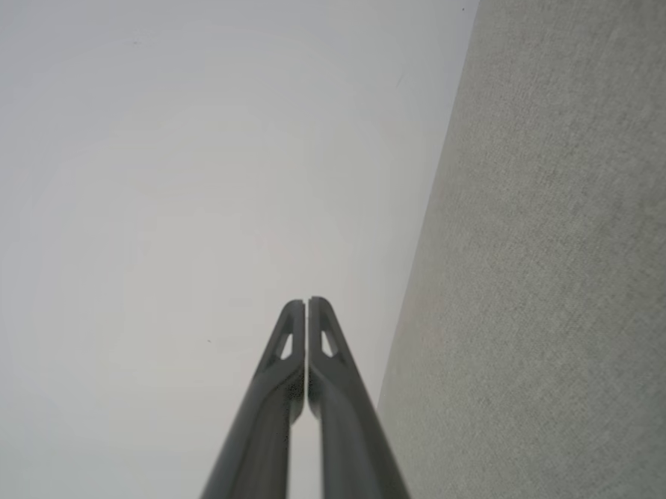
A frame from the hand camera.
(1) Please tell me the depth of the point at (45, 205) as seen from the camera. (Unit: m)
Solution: about 0.469 meters
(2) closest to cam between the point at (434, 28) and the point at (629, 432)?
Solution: the point at (629, 432)
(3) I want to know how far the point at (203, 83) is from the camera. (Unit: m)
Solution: about 0.456 meters
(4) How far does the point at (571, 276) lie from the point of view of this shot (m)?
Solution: about 0.185 meters
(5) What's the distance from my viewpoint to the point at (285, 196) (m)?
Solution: about 0.534 meters
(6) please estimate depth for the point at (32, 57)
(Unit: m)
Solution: about 0.401 meters
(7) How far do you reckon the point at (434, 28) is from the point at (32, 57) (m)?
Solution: about 0.495 meters
